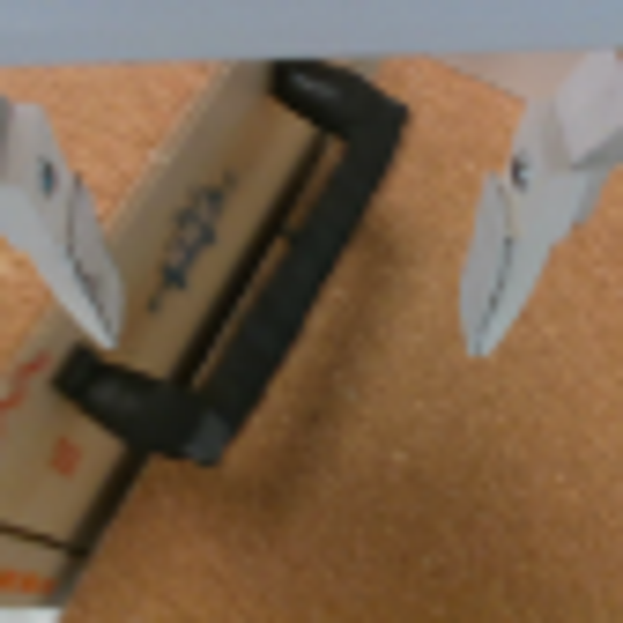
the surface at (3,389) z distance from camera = 0.284 m.
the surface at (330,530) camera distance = 0.486 m.
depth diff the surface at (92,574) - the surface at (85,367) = 0.134 m.
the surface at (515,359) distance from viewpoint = 0.534 m.
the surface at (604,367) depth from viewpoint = 0.538 m.
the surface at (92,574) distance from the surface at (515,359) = 0.303 m.
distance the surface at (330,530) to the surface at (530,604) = 0.130 m.
